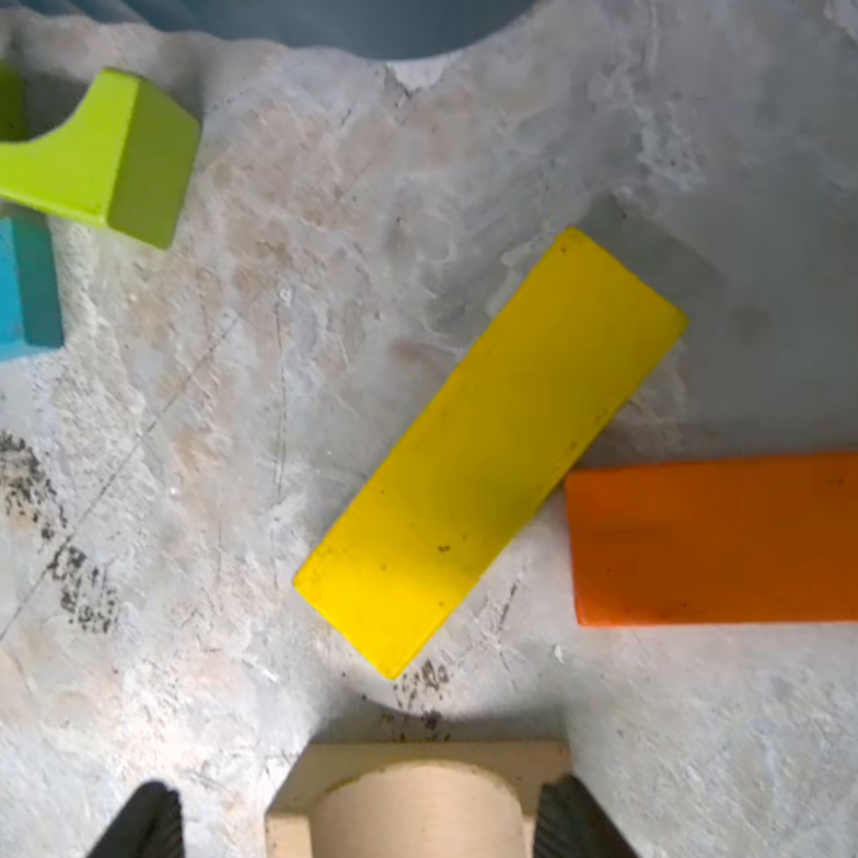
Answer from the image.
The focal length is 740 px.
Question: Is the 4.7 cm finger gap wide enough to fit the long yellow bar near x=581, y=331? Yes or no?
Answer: yes

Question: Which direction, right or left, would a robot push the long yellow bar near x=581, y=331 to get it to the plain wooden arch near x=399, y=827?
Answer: left

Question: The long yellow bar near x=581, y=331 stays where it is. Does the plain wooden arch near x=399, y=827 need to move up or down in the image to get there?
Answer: up

